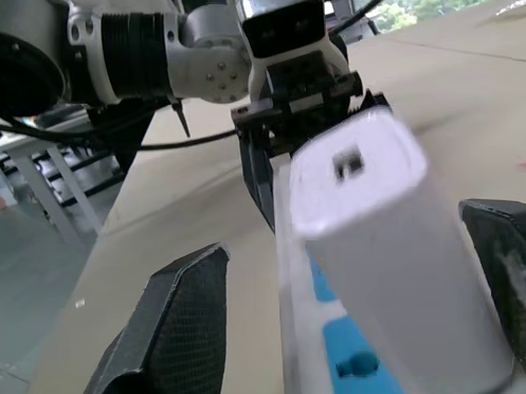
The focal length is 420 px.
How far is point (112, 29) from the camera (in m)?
0.28
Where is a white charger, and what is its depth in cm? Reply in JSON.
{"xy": [370, 215], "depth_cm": 7.5}
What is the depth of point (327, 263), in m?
0.07
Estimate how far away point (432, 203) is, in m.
0.07
